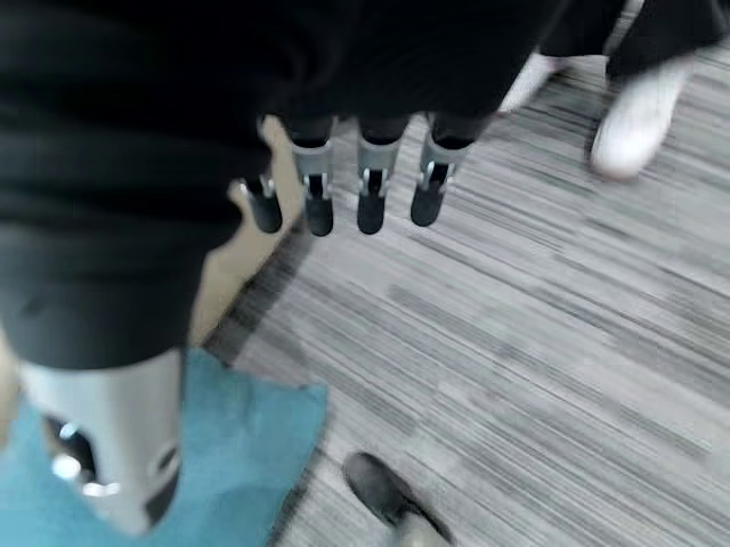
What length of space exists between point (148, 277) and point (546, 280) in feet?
2.164

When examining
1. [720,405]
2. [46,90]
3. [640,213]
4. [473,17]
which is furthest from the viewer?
[640,213]

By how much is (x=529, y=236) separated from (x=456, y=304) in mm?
182

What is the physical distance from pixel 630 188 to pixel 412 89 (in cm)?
75.5

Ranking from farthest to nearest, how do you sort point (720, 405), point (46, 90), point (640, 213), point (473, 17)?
1. point (640, 213)
2. point (720, 405)
3. point (473, 17)
4. point (46, 90)

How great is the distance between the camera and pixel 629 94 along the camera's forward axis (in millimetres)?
585

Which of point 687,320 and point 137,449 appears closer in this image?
point 137,449

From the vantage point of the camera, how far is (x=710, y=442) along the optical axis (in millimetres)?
494

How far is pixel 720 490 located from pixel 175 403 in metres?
0.718

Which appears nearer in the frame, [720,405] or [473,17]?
[473,17]

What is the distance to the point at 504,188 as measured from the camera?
68.3 centimetres

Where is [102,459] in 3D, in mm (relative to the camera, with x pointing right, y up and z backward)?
(-42, -29, -62)

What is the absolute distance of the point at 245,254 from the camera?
567 millimetres

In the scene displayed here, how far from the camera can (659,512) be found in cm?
47.9

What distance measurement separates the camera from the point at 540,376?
556mm

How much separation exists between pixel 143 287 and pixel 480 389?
1.917 feet

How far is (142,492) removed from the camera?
69 millimetres

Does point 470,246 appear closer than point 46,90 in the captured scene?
No

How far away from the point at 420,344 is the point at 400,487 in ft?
0.713

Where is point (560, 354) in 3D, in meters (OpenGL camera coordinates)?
(0.331, -0.100, -0.562)

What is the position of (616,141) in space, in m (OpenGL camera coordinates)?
(0.453, 0.252, -0.608)

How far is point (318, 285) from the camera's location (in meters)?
0.678

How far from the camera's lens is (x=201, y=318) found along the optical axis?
1.796ft
